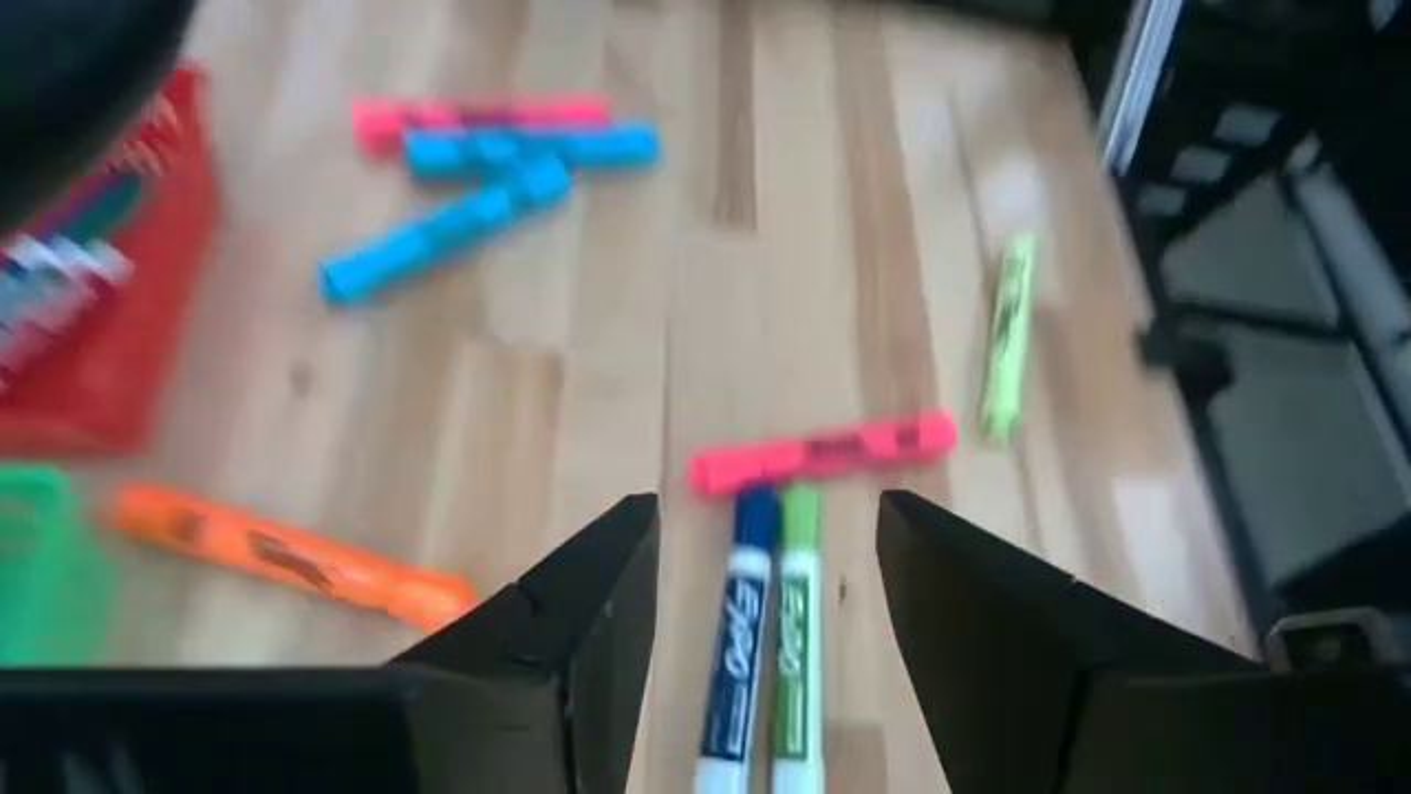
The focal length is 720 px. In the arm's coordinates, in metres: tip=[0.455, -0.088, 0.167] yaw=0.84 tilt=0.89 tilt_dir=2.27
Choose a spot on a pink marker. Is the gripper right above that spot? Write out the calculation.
Pink marker: pixel (913, 440)
Spot straight below the gripper: (659, 695)
Gap right in the image: about 0.106 m
Gap up in the image: about 0.104 m
Image right, in the arm's axes = (cos(yaw), sin(yaw)) = (cos(0.84), sin(0.84)) = (0.667, 0.745)
Image up, in the arm's axes = (-sin(yaw), cos(yaw)) = (-0.745, 0.667)
Move = gap right * image right + gap up * image up = 0.106 * (0.667, 0.745) + 0.104 * (-0.745, 0.667) = (-0.007, 0.148) m
Goal = tip + move = (0.455, -0.088) + (-0.007, 0.148) = (0.448, 0.060) m
Distance to move = sqrt((-0.007)^2 + 0.148^2) = 0.148 m
Lined up (within 0.02 m)? 0.148 >= 0.02, so no
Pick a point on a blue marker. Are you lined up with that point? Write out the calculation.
Blue marker: pixel (733, 660)
Spot straight below the gripper: (659, 695)
Gap right in the image: about 0.024 m
Gap up in the image: about 0.011 m
Image right, in the arm's axes = (cos(yaw), sin(yaw)) = (cos(0.84), sin(0.84)) = (0.667, 0.745)
Image up, in the arm's axes = (-sin(yaw), cos(yaw)) = (-0.745, 0.667)
Move = gap right * image right + gap up * image up = 0.024 * (0.667, 0.745) + 0.011 * (-0.745, 0.667) = (0.008, 0.025) m
Goal = tip + move = (0.455, -0.088) + (0.008, 0.025) = (0.463, -0.063) m
Distance to move = sqrt(0.008^2 + 0.025^2) = 0.026 m
Lined up (within 0.02 m)? 0.026 >= 0.02, so no
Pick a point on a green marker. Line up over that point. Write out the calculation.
Green marker: pixel (1002, 409)
Spot straight below the gripper: (659, 695)
Gap right in the image: about 0.153 m
Gap up in the image: about 0.125 m
Image right, in the arm's axes = (cos(yaw), sin(yaw)) = (cos(0.84), sin(0.84)) = (0.667, 0.745)
Image up, in the arm's axes = (-sin(yaw), cos(yaw)) = (-0.745, 0.667)
Move = gap right * image right + gap up * image up = 0.153 * (0.667, 0.745) + 0.125 * (-0.745, 0.667) = (0.009, 0.197) m
Goal = tip + move = (0.455, -0.088) + (0.009, 0.197) = (0.464, 0.109) m
Distance to move = sqrt(0.009^2 + 0.197^2) = 0.197 m
Lined up to begin with (within 0.02 m)? 0.197 >= 0.02, so no
